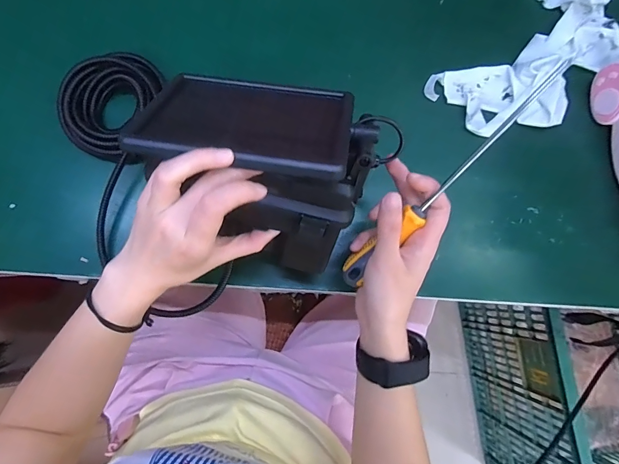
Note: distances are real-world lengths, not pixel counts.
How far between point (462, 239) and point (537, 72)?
0.677 ft

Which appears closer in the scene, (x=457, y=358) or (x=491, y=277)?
(x=491, y=277)

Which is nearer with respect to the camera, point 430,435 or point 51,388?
point 51,388

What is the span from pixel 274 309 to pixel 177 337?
0.547 feet

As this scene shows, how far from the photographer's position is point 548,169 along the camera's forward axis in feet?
1.443

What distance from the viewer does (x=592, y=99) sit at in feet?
1.473

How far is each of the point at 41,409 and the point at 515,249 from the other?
495 millimetres

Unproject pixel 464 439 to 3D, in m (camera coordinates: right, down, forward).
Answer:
(0.404, 0.543, 1.028)

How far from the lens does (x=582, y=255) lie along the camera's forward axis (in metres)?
0.432

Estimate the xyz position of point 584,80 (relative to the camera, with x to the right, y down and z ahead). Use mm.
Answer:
(318, -177, 450)

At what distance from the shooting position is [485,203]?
431mm

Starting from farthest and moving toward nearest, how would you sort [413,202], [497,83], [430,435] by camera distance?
[430,435], [497,83], [413,202]

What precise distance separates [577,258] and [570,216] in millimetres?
46

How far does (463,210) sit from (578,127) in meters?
0.165

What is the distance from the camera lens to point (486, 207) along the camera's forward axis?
43.2cm

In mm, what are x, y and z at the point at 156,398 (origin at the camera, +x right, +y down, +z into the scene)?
(-191, 206, 459)

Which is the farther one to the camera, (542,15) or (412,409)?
(542,15)

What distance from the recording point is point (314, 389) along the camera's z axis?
0.474 meters

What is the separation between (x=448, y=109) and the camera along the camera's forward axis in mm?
444

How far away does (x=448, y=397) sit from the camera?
107.2 cm

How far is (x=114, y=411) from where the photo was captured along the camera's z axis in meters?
0.486

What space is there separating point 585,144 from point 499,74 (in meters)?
0.125

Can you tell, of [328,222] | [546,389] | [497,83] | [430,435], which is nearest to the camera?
[328,222]
